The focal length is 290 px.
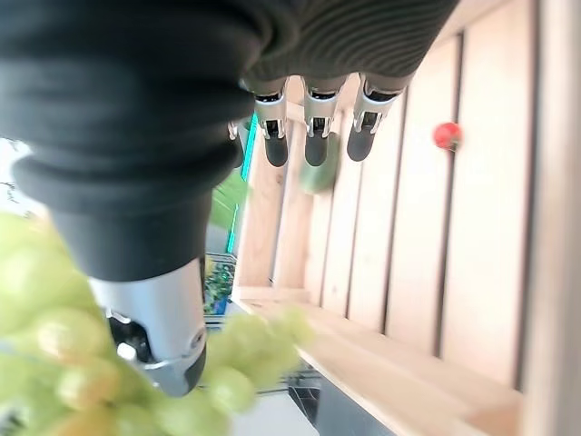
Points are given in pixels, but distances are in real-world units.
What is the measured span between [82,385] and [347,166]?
0.413 metres

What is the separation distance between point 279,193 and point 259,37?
45.5cm

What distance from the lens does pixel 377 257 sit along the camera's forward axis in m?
0.362

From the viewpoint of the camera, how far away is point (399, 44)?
3.27 inches

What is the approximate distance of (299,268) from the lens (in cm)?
51.5

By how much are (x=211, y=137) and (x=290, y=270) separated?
466 millimetres

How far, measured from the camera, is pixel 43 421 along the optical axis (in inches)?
4.35

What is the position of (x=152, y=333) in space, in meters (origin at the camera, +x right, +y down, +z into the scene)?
(-0.033, 0.027, 0.075)

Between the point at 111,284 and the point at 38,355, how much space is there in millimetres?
76

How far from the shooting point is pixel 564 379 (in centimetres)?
10.1

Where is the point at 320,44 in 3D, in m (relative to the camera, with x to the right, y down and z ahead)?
(0.012, -0.053, 0.081)

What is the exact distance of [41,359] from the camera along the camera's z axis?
11.0cm

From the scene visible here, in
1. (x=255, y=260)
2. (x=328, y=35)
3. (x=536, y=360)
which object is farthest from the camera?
(x=255, y=260)

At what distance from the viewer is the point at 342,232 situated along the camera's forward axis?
436 mm

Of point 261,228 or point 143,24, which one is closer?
point 143,24

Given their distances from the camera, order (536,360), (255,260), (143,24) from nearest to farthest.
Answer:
(143,24), (536,360), (255,260)

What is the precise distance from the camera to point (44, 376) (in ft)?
0.365

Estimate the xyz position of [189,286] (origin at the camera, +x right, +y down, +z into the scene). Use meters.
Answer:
(-0.023, 0.014, 0.075)

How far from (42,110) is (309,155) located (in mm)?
194

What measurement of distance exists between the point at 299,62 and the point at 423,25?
0.111 feet

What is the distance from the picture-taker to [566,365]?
101 mm

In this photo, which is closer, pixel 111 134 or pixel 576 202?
pixel 111 134

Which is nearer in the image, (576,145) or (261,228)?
(576,145)
